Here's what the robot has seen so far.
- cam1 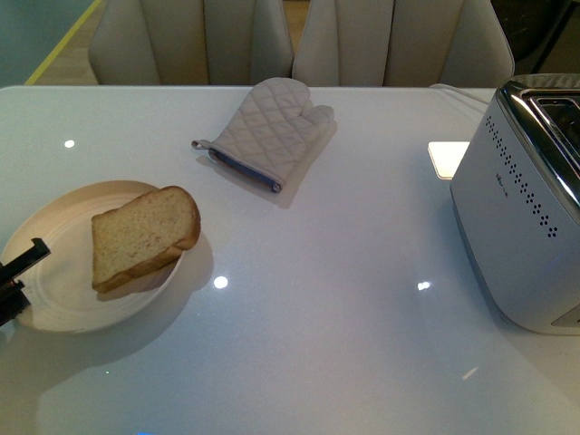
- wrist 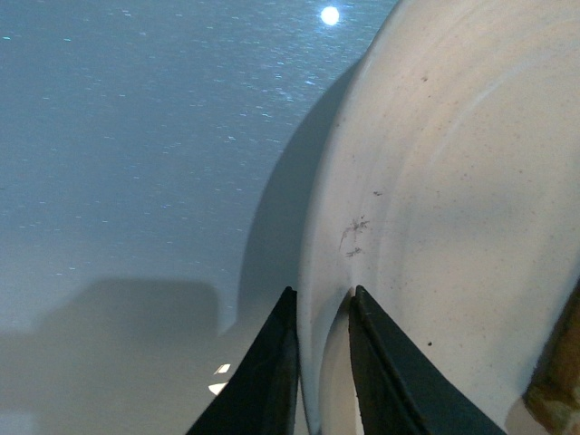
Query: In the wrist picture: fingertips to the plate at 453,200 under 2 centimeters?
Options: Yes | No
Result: No
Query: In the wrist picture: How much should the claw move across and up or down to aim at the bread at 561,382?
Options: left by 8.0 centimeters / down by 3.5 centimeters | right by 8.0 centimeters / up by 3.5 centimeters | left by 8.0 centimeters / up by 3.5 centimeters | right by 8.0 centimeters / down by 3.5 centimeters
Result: right by 8.0 centimeters / down by 3.5 centimeters
